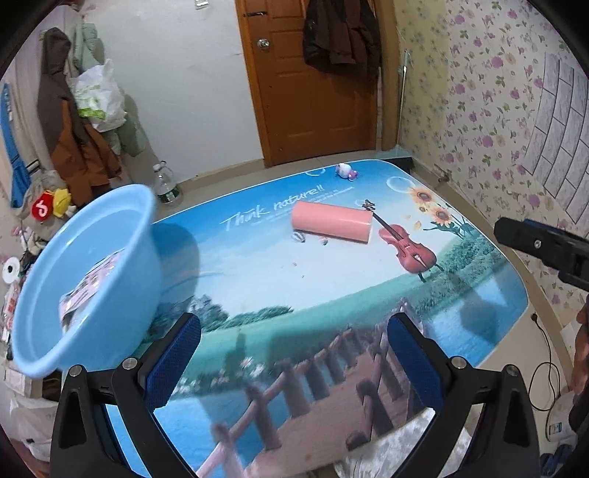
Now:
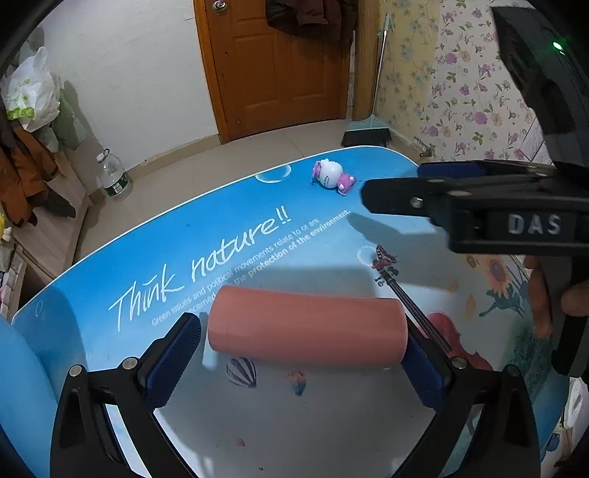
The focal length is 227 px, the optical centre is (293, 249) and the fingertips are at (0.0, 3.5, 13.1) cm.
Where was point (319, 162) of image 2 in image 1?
[339, 164]
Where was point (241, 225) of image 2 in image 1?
[299, 191]
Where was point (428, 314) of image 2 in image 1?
[390, 224]
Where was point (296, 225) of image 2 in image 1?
[327, 191]
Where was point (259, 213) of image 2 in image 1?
[309, 186]
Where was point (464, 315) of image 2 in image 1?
[413, 228]
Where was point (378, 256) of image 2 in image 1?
[365, 203]
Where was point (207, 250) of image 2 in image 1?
[282, 199]
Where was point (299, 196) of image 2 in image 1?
[328, 181]
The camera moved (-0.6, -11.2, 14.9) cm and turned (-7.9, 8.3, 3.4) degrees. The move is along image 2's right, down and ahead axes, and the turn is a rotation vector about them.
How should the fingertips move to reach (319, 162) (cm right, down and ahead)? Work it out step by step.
Same point in image 1: (339, 164)
Lens distortion: too large to triangulate
Depth ≈ 17.3 cm
Right of the camera ≈ 2.1 cm
Down from the camera ≈ -7.0 cm
From the fingertips = (right, down, depth) − fingertips = (2.1, -7.0, 17.3) − (0.0, 3.5, 13.1) = (2.1, -10.5, 4.2) cm
Between the fingers? no
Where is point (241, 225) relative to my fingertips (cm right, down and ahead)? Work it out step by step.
Same point in image 1: (299, 191)
Lens distortion: small
Corrected for the turn = (299, 191) rotated by (7.9, -8.3, -3.4) degrees = (261, 156)
Shift in y = 156 − 225 = -69 px
Pixels from centre = 156 − 249 = -93 px
Depth = (focal length × move down − pixels from centre × move ahead) ÷ shift = (227 × (-11.2) − (-93) × 14.9) ÷ (-69) = (-2542.4 − (-1385.7)) ÷ (-69) = -1156.7 ÷ (-69) = 16.8 cm
Right of the camera = (x − centre x) × depth ÷ focal length = (241 − 293) × 16.8 ÷ 227 = -3.8 cm
Down from the camera = (y − centre y) × depth ÷ focal length = (225 − 249) × 16.8 ÷ 227 = -1.8 cm
From the fingertips = (right, down, depth) − fingertips = (-3.8, -1.8, 16.8) − (0.0, 3.5, 13.1) = (-3.8, -5.3, 3.7) cm
Between the fingers? no
